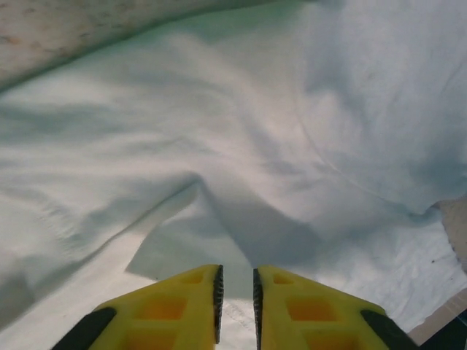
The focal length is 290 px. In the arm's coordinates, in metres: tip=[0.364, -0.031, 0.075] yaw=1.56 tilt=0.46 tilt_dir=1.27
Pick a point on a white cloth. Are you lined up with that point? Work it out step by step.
White cloth: at (287, 135)
Going straight down, the gripper lands at: (182, 179)
Offset right in the picture ≈ 0.059 m
Offset up in the picture ≈ 0.013 m
Picture right, in the arm's axes = (cos(yaw), sin(yaw)) = (cos(1.56), sin(1.56)) = (0.011, 1.000)
Picture up, in the arm's axes = (-sin(yaw), cos(yaw)) = (-1.000, 0.011)
Move = offset right × picture right + offset up × picture up = 0.059 × (0.011, 1.000) + 0.013 × (-1.000, 0.011) = (-0.012, 0.059) m
New position = tip + move = (0.364, -0.031) + (-0.012, 0.059) = (0.352, 0.028) m
Distance to move = √((-0.012)² + 0.059²) = 0.060 m
Lined up (within 0.02 m)? 0.060 ≥ 0.02, so no
